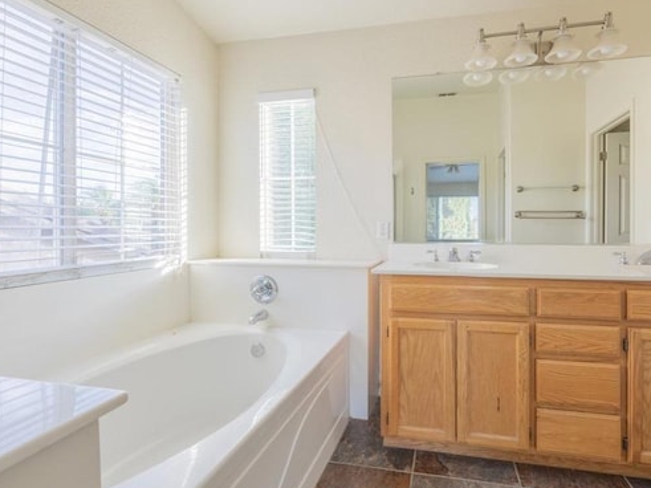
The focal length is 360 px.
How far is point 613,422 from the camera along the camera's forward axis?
1.41m

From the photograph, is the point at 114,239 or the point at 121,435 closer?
the point at 121,435

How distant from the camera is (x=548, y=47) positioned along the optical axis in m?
1.93

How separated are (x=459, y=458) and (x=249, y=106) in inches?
96.1

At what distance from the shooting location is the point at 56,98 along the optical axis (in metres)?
1.63

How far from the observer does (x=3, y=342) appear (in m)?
1.48

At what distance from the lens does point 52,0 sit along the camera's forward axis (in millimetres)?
1589

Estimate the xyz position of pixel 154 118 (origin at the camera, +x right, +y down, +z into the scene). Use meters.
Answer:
(-0.94, -0.70, 2.15)

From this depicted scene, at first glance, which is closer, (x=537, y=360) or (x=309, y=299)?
(x=537, y=360)

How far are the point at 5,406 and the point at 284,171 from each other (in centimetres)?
208

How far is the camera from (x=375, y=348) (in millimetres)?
2200

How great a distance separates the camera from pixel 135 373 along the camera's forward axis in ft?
5.79

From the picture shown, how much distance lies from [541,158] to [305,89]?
154cm

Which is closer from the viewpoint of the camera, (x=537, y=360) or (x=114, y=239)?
(x=537, y=360)

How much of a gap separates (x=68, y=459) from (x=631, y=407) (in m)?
1.87

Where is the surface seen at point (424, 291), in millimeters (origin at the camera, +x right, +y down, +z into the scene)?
(473, 220, 1666)

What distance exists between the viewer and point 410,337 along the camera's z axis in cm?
169

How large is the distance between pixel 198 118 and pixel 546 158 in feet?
7.12

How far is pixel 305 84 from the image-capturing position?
2421mm

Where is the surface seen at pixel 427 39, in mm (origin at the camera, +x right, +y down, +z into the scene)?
(637, -1264, 2165)

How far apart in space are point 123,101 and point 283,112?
3.07ft
